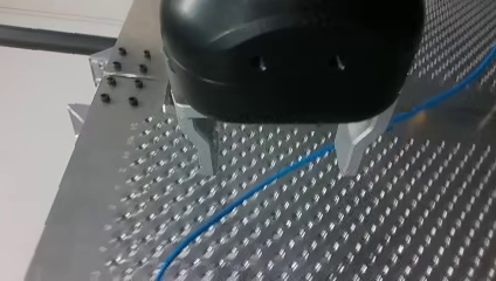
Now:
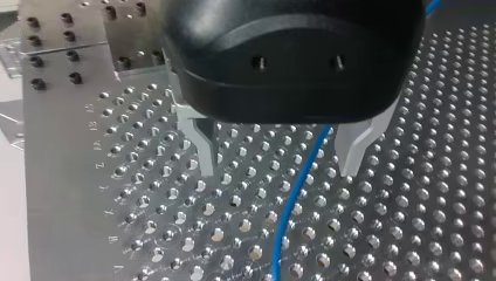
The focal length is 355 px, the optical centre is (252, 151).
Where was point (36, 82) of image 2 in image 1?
[104, 96]
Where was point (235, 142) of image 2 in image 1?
[231, 184]
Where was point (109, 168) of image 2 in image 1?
[127, 174]
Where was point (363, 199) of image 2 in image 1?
[317, 266]
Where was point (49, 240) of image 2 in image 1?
[64, 213]
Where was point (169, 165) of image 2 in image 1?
[171, 186]
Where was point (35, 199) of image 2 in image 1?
[68, 181]
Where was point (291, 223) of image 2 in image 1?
[247, 263]
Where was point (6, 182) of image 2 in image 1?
[56, 162]
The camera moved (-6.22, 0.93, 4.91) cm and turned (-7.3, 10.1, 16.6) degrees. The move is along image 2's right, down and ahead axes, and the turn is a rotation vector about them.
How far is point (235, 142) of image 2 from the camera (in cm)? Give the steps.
Match in image 1: (231, 184)
Lens distortion: small
Corrected for the turn = (231, 184) rotated by (7.3, -10.1, -16.6) degrees = (172, 153)
Parallax in x = 172 - 235 = -63 px
Pixels from centre = 172 - 252 = -80 px
Depth = (focal length * move right - pixels from centre * move ahead) / parallax = (355 * (-6.22) - (-80) * 4.91) / (-63) = (-2208.1 - (-392.8)) / (-63) = -1815.3 / (-63) = 28.8 cm
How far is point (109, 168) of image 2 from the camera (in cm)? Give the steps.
Match in image 1: (127, 174)
Lens distortion: small
Corrected for the turn = (127, 174) rotated by (7.3, -10.1, -16.6) degrees = (60, 176)
Parallax in x = 60 - 109 = -49 px
Pixels from centre = 60 - 252 = -192 px
Depth = (focal length * move right - pixels from centre * move ahead) / parallax = (355 * (-6.22) - (-192) * 4.91) / (-49) = (-2208.1 - (-942.72)) / (-49) = -1265.38 / (-49) = 25.8 cm
